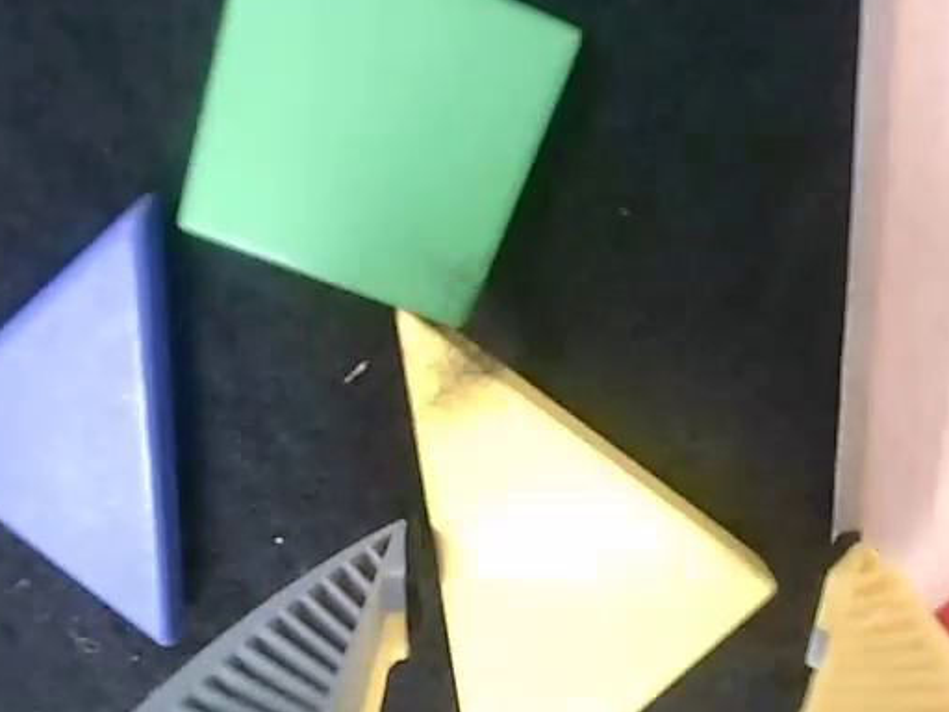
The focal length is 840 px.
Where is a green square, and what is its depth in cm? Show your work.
Pixel: (375, 149)
Opposite edges: (211, 66), (525, 178)
Size in the image = sqrt((525 - 211)^2 + (178 - 66)^2) = 333 px
Real size ≈ 3.5 cm
Depth = focal length * real size / size in the image = 840 * 3.5 / 333 = 8.8 cm
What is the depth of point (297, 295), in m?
0.106
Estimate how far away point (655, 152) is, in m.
0.099
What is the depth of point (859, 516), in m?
0.121
